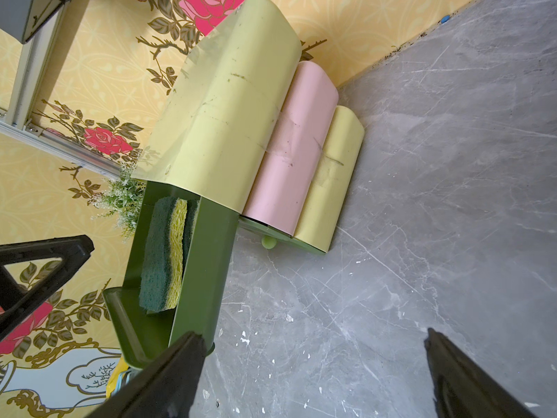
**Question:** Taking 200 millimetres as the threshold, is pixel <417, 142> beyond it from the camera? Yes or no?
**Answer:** Yes.

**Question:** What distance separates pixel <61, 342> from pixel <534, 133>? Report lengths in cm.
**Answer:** 102.6 centimetres.

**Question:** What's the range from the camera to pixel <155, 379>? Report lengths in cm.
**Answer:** 7.7 centimetres.

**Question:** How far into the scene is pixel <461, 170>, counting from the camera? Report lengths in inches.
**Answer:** 9.9 inches.

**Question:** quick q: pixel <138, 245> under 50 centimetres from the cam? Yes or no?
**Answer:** Yes.

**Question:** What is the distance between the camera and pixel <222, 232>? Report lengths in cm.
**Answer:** 22.4 centimetres.

